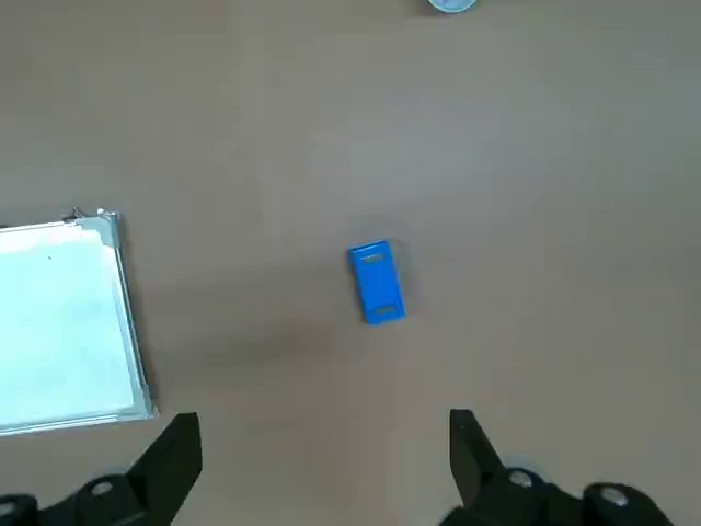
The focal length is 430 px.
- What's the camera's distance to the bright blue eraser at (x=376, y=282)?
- around 0.574m
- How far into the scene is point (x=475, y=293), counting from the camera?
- around 0.609m
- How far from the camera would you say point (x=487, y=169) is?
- around 0.586m
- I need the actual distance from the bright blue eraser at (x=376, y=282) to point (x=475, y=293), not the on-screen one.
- around 0.150m
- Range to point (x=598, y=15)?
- around 0.563m
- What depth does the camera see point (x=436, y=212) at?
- around 0.593m
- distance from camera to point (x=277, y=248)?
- around 0.595m
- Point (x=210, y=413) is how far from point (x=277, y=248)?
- around 0.266m
